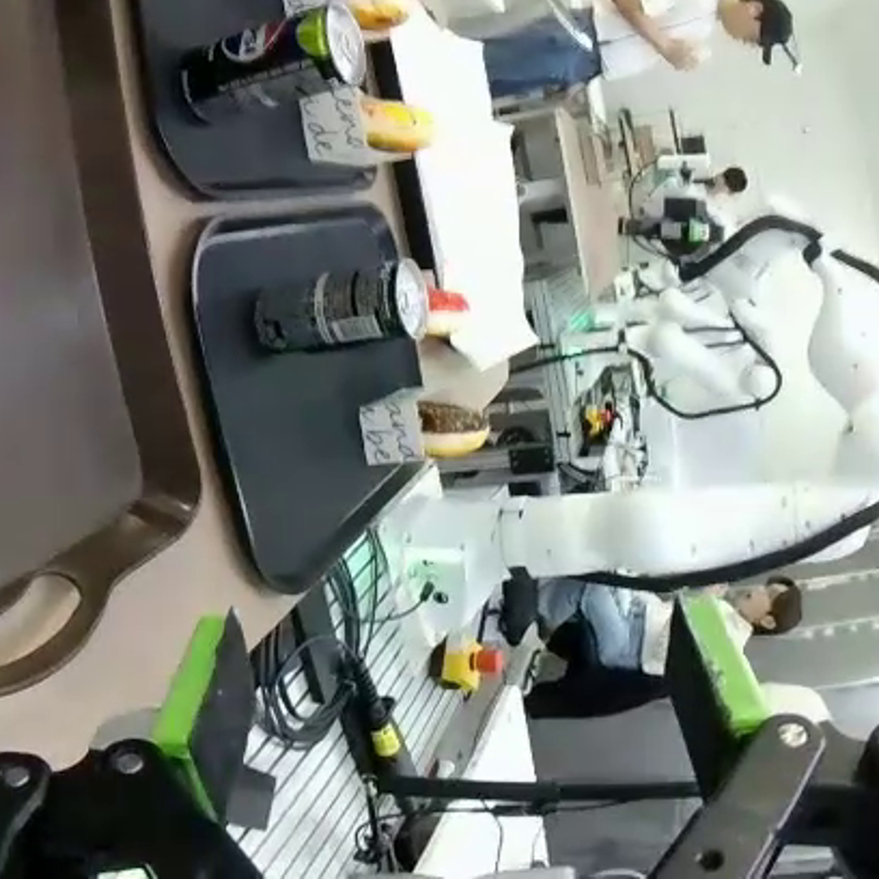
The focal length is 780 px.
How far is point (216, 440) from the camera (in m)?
0.46
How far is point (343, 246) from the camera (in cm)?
66.6
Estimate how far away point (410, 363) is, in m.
0.78
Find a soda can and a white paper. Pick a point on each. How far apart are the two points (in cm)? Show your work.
Soda can: at (307, 54), depth ≈ 42.2 cm
White paper: at (393, 436), depth ≈ 65.4 cm
Difference in the image plane ≈ 24.0 cm
Depth difference = 65.4 − 42.2 = 23.2 cm
Total distance = √(difference in the image plane² + depth difference²) = √(24.0² + 23.2²) = 33.4 cm
